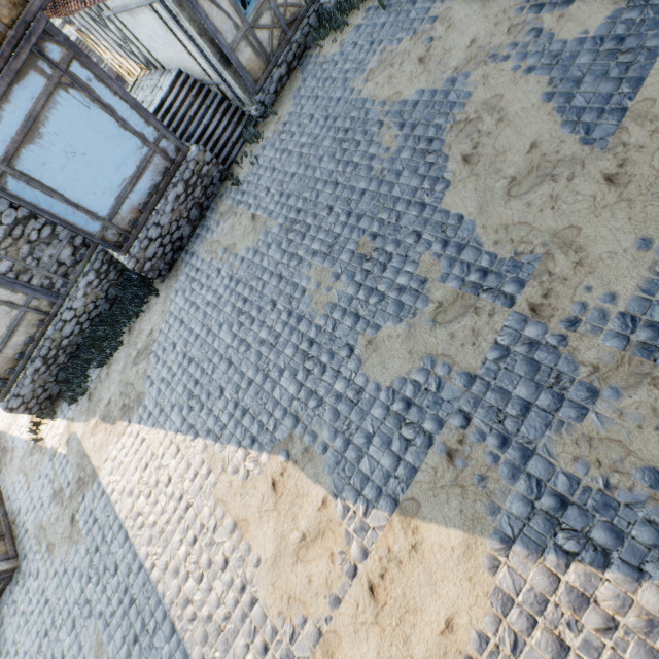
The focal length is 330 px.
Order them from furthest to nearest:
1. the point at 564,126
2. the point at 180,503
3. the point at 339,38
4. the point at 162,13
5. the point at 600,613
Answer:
the point at 339,38 → the point at 162,13 → the point at 180,503 → the point at 564,126 → the point at 600,613

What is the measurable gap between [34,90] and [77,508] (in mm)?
8442

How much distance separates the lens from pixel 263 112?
333 inches

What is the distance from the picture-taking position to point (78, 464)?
26.2ft

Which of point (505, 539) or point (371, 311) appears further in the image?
point (371, 311)

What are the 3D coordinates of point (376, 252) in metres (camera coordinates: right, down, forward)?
(0.82, -1.34, 5.75)

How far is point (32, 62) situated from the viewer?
5570mm

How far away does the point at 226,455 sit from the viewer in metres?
5.99

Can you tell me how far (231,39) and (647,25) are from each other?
7.58m

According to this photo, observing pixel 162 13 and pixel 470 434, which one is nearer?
pixel 470 434

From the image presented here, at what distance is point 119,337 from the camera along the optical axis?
8758 mm

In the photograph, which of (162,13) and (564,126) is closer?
(564,126)

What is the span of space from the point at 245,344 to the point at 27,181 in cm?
498

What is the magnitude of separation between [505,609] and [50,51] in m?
10.5

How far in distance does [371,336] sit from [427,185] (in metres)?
2.79

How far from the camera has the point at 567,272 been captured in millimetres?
4277

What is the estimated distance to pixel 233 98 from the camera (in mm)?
8438

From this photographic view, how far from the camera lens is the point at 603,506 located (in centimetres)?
348

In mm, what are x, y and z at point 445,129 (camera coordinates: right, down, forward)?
(2050, -3545, 5832)

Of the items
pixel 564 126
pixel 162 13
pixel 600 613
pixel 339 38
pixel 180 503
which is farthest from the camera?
pixel 339 38

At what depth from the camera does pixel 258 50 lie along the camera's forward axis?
311 inches

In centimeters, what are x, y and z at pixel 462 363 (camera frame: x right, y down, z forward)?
(184, 48, 455)

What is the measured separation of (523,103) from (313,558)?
7681 millimetres
